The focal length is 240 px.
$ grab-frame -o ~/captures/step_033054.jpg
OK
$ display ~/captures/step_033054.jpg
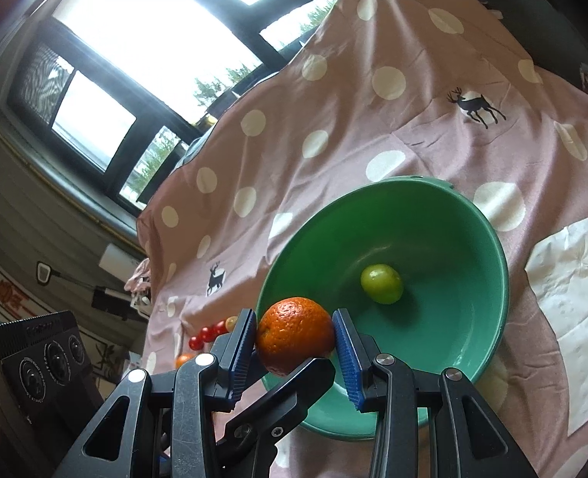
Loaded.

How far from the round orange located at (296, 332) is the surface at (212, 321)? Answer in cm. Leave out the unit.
33.9

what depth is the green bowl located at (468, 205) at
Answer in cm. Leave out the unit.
12.8

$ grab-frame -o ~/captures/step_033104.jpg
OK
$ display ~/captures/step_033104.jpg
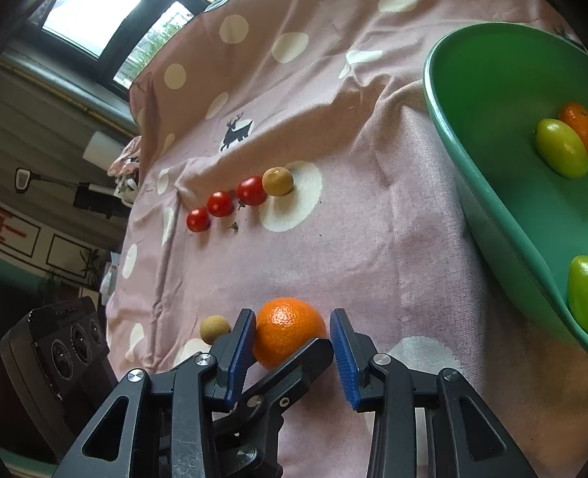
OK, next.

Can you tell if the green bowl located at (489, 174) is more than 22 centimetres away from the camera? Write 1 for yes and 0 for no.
0

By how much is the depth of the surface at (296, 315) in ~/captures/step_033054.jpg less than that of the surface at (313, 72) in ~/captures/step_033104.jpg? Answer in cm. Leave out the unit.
16.2

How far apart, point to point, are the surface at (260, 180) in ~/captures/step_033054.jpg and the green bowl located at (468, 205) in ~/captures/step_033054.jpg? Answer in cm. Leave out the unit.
44.3

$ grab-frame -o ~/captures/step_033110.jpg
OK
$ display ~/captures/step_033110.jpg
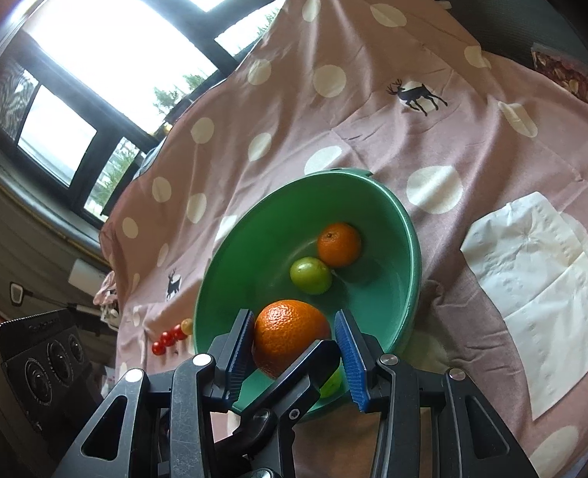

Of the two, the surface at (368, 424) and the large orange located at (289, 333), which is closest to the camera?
large orange located at (289, 333)

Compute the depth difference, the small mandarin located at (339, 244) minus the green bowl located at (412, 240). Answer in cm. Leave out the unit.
9.3

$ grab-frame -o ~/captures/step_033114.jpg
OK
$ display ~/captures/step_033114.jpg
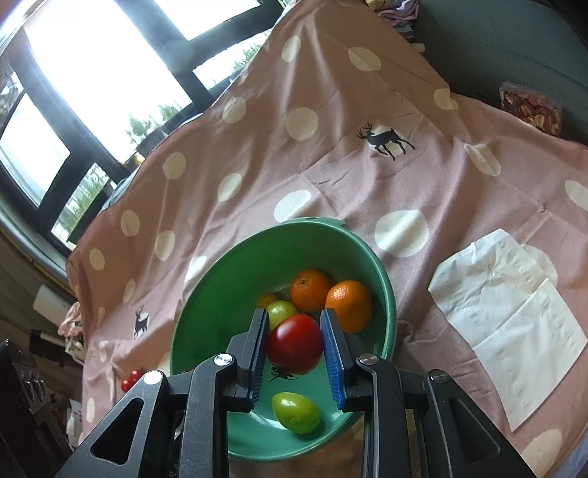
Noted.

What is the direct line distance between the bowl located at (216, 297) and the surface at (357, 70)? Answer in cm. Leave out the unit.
44.9

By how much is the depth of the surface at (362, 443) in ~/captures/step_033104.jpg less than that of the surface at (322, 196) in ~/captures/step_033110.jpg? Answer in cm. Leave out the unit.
12.6

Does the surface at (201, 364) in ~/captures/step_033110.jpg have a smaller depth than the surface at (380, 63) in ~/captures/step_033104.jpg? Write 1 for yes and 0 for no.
1

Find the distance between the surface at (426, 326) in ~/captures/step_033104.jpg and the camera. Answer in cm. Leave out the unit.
9.3

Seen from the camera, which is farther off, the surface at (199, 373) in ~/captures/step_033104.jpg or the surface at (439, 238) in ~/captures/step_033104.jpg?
surface at (439, 238) in ~/captures/step_033104.jpg

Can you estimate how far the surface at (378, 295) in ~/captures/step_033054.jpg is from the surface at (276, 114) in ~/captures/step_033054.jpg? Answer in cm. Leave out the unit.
46.6

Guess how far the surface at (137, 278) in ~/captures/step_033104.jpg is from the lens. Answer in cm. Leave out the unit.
34.8

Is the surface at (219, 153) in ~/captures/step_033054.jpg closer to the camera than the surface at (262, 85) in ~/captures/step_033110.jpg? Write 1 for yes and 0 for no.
0

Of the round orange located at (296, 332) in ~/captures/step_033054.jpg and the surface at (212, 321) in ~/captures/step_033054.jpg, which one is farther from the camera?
surface at (212, 321) in ~/captures/step_033054.jpg

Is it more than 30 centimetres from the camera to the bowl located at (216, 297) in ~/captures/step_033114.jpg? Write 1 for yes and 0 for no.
0

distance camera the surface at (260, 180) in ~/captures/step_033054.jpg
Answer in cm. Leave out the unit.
51.3

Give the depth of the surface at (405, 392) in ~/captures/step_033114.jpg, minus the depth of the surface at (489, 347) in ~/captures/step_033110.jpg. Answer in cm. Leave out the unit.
-4.8

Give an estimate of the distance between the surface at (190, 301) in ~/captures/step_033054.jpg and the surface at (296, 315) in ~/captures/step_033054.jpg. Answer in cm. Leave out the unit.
42.8

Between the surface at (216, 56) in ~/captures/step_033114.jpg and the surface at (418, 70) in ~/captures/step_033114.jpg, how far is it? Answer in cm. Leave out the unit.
104.4

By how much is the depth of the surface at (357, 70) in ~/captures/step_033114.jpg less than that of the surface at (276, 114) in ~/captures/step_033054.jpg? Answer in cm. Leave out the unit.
14.1

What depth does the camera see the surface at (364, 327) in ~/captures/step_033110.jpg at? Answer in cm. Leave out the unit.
18.7

